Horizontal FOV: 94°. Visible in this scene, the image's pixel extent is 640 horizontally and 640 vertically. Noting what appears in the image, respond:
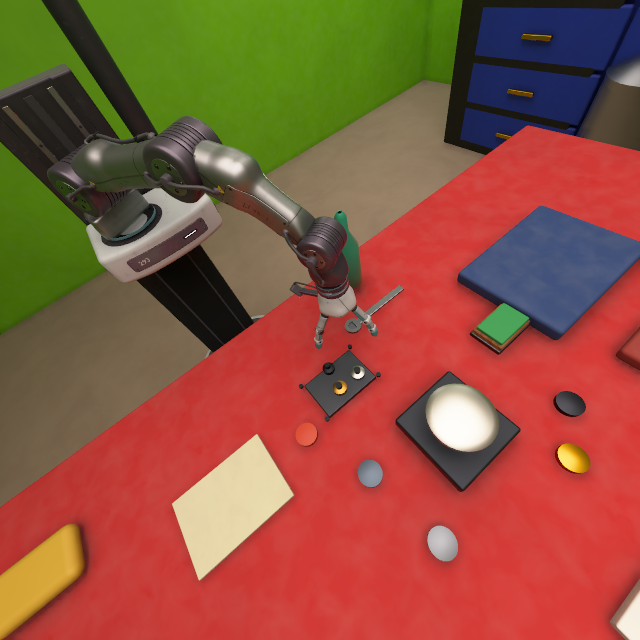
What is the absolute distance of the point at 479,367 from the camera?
603mm

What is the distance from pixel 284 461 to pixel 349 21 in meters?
3.23

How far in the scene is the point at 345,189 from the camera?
7.665 feet

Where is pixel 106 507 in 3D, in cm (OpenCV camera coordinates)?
(-43.1, 37.8, 59.8)

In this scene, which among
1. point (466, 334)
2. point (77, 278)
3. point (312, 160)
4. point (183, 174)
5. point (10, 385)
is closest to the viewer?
point (183, 174)

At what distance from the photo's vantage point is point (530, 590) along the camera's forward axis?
0.42 m

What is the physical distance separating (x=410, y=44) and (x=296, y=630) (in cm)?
398.4

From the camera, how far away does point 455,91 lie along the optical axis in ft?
6.91

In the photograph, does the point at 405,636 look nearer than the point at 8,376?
Yes

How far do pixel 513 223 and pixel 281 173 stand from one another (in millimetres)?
2320

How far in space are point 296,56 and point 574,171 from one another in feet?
7.68

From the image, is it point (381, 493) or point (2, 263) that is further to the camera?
point (2, 263)

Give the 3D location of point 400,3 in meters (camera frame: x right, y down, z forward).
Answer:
(0.687, -2.701, 2.529)

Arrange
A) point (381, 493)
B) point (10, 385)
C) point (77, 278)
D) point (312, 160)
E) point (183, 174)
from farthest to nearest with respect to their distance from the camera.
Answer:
point (312, 160)
point (77, 278)
point (10, 385)
point (381, 493)
point (183, 174)

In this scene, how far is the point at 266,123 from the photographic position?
96.43 inches

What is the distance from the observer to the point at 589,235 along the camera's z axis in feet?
2.25

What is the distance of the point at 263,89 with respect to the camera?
2.29m

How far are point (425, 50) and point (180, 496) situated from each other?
406.3cm

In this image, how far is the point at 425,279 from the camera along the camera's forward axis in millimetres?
753

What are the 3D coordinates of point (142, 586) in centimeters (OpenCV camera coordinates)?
(-30.7, 46.0, 51.2)

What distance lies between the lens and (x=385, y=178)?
7.580 feet

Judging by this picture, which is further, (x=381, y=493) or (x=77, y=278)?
(x=77, y=278)

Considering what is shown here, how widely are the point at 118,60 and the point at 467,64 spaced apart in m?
2.17
